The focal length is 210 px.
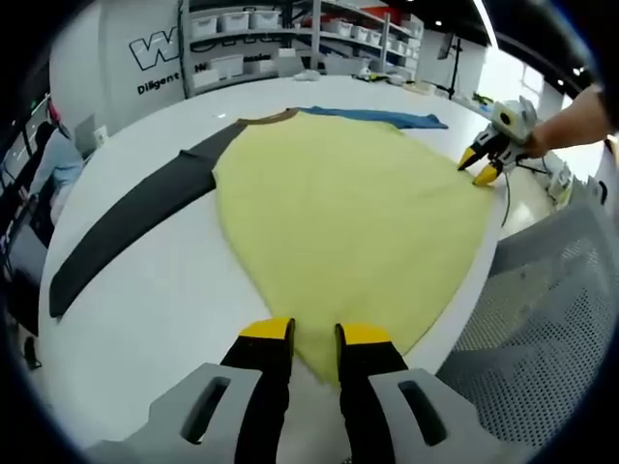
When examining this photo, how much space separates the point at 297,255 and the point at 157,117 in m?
0.856

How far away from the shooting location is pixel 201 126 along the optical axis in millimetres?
373

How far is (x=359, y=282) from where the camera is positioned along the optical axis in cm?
14.5

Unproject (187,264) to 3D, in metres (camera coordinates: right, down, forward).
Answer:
(-0.106, 0.028, 0.147)

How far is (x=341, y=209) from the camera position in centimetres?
19.4

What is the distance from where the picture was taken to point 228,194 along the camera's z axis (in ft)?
0.658

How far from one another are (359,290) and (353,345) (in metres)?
0.059

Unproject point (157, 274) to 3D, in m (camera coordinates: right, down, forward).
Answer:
(-0.136, 0.038, 0.137)

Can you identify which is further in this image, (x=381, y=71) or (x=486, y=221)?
(x=381, y=71)

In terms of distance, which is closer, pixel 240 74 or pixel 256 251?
pixel 256 251

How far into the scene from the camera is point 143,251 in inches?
5.92

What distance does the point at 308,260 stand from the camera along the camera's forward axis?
156mm

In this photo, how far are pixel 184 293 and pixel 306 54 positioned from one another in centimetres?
299.4

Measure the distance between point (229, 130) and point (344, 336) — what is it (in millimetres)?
376

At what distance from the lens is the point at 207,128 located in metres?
0.357

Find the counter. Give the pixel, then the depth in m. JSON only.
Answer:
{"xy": [164, 290], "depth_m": 0.129}

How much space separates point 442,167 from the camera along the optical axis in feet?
0.897

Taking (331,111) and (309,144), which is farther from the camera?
(331,111)
